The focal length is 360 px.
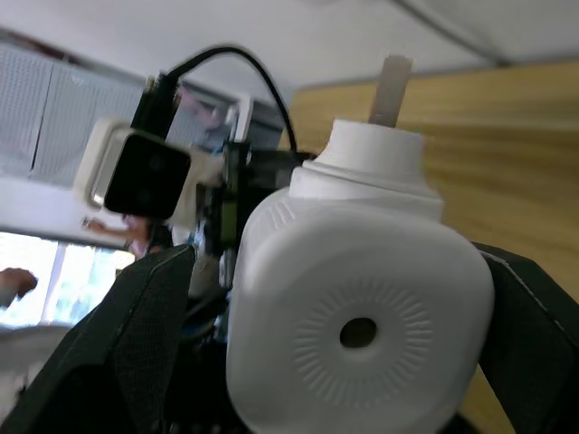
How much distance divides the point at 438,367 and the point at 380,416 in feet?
0.06

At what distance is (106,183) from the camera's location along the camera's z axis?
173mm

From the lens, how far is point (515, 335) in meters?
0.07

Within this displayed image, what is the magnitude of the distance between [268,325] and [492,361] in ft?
0.17

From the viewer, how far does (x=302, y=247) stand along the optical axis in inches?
2.79

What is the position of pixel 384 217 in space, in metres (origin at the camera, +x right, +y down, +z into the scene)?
(0.020, 0.000, 0.074)

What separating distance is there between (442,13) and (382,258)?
0.934 feet

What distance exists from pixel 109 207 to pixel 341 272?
14.7 centimetres

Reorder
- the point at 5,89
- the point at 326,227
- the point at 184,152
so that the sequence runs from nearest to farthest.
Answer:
1. the point at 326,227
2. the point at 184,152
3. the point at 5,89

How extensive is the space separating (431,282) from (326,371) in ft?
0.10

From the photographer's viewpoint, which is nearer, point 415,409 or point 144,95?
point 415,409

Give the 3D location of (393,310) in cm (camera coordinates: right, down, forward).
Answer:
(2.2, 2.0, 7.5)

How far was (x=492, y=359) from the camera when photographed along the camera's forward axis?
3.16 inches

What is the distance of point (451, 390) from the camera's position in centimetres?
8.0

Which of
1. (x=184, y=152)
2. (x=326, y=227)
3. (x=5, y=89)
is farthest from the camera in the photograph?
(x=5, y=89)

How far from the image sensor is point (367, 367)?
7.9 cm

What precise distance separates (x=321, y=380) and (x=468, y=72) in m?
0.40

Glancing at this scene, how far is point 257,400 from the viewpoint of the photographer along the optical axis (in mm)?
82

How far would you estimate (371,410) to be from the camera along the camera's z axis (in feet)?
0.27

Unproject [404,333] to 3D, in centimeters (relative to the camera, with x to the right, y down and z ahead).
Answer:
(2.5, 2.5, 7.7)

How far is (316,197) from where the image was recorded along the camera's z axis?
80mm

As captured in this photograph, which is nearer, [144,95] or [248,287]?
[248,287]
